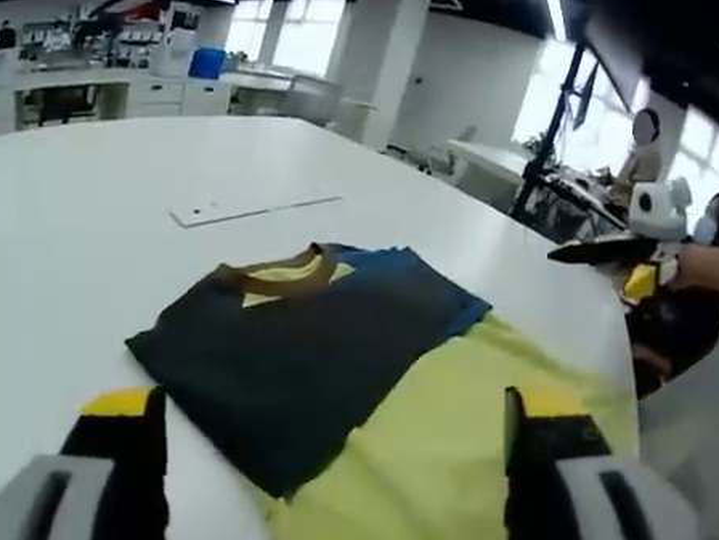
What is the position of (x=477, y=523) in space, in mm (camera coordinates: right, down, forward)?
(81, 167, 167)

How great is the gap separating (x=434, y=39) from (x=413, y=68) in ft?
2.010

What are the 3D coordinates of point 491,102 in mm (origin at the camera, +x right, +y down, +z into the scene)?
(1967, -2374, 4201)

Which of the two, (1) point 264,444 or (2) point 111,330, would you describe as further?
(2) point 111,330

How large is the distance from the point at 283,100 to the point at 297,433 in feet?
10.141

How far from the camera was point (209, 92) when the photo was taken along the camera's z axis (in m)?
1.991

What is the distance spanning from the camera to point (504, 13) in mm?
3601

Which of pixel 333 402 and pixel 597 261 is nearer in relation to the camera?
pixel 333 402

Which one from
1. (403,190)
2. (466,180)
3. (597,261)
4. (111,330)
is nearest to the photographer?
(111,330)

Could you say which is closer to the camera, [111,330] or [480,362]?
[111,330]

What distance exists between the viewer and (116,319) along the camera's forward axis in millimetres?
216

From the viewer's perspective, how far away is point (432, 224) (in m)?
0.604

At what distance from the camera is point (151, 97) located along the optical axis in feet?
5.495

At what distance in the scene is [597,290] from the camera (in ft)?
1.994

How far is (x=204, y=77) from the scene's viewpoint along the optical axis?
2.061m

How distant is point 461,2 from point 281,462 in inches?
226.28

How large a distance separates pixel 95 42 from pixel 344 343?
20.270 feet

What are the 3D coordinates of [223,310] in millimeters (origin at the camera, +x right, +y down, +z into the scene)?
(-111, 35, 262)

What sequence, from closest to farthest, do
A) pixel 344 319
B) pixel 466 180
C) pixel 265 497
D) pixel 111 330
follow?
pixel 265 497 → pixel 111 330 → pixel 344 319 → pixel 466 180

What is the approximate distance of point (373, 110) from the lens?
387.9 centimetres

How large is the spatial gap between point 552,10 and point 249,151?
3.839 m

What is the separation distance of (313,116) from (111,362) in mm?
2678

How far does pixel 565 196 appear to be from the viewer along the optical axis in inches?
33.41
